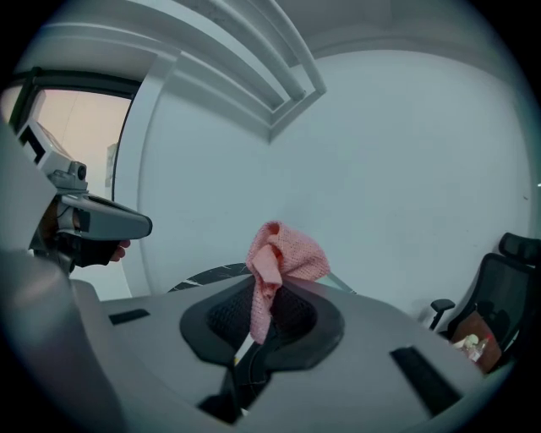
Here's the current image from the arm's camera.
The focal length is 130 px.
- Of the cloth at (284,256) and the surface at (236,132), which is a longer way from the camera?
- the surface at (236,132)
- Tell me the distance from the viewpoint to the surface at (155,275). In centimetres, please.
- 52.4 centimetres
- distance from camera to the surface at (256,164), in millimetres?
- 1021 millimetres
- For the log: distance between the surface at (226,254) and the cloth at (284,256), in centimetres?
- 90.3 centimetres
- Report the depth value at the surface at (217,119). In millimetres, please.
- 694 millimetres
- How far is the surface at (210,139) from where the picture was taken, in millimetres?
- 692 millimetres
